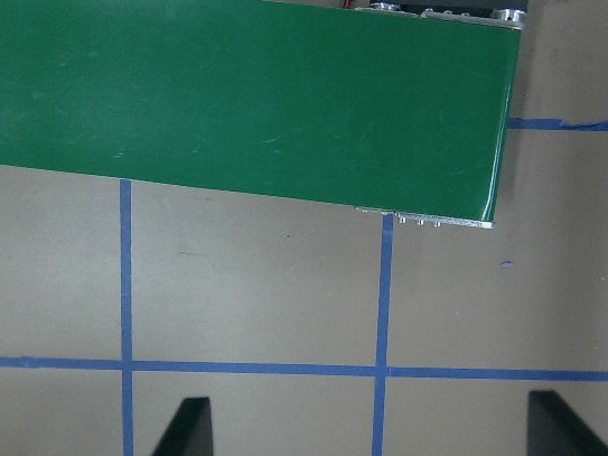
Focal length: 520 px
Question: camera to the surface at (597, 121) distance pls
In cm, please. Leave out the unit.
Answer: 45.7

Question: Please tell me the depth of the surface at (128, 145) as seen from the camera. In cm, please. Leave out the unit.
Answer: 41.1

Question: If you measured from the camera, would the surface at (199, 47) or the surface at (134, 351) be closer?
Answer: surface at (199, 47)

Question: Depth reading at the surface at (295, 383), in cm? Leave out the unit.
Answer: 50.7

Question: The surface at (295, 383) from the surface at (134, 351), distance, in cm? Leave out the unit.
Answer: 15.7

Question: Say whether the surface at (326, 421) is located less than 100 cm from the camera that shot this. (yes/no)
Answer: Yes.

